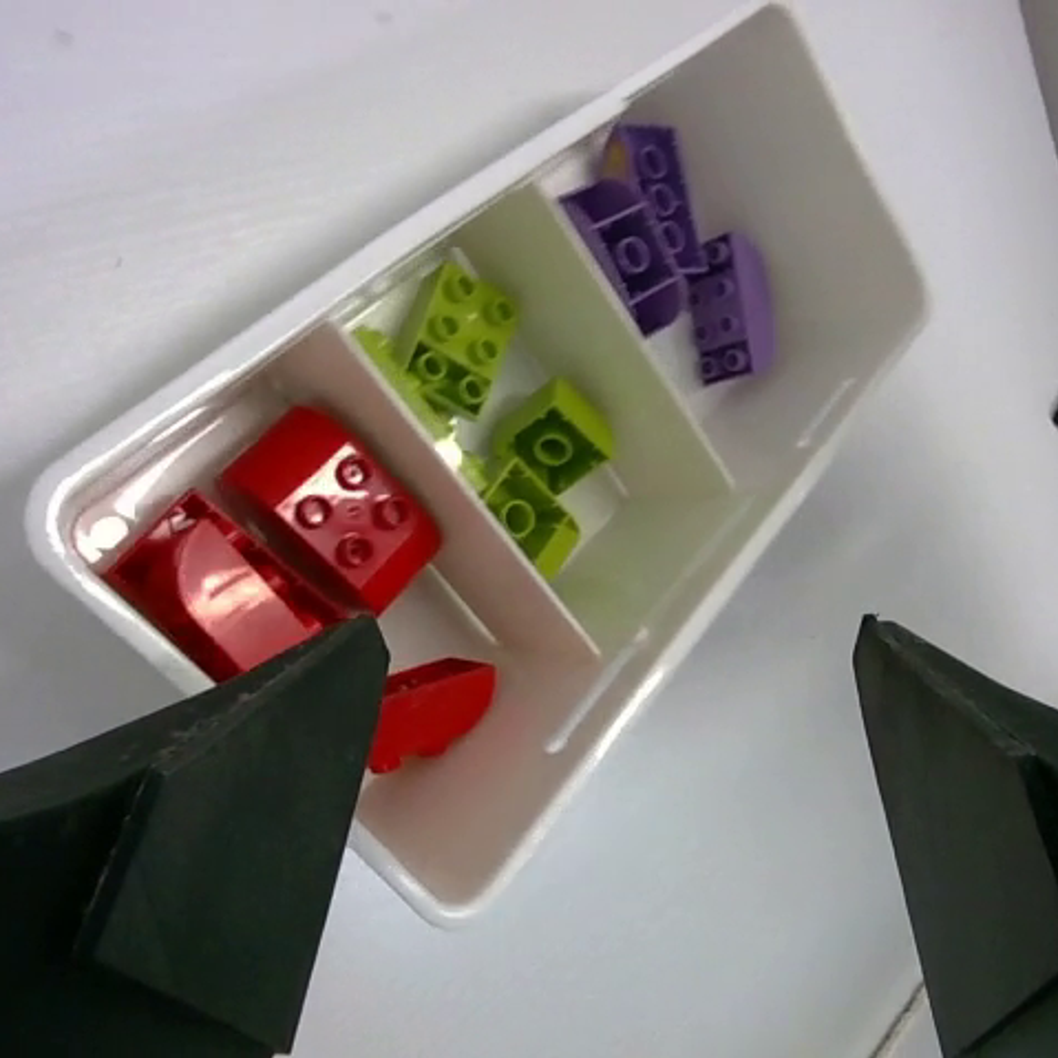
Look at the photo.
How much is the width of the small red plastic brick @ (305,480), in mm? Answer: 34mm
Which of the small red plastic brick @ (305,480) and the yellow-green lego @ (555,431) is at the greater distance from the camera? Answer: The yellow-green lego
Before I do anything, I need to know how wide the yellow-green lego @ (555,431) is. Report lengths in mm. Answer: 32mm
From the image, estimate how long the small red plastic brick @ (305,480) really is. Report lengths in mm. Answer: 59mm
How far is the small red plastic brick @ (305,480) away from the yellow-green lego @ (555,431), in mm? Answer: 94mm
